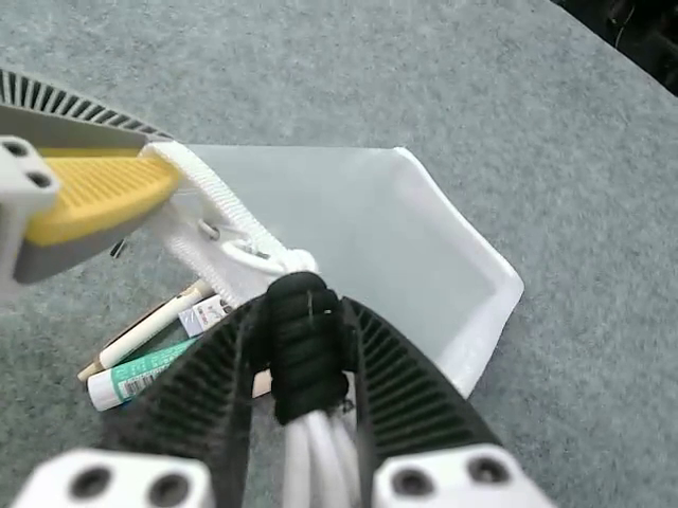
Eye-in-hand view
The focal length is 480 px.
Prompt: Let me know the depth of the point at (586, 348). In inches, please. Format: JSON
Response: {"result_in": 12.4}

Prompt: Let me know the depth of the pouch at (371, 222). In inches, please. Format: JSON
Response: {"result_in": 12.1}

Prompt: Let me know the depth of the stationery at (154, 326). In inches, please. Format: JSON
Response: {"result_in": 10.6}

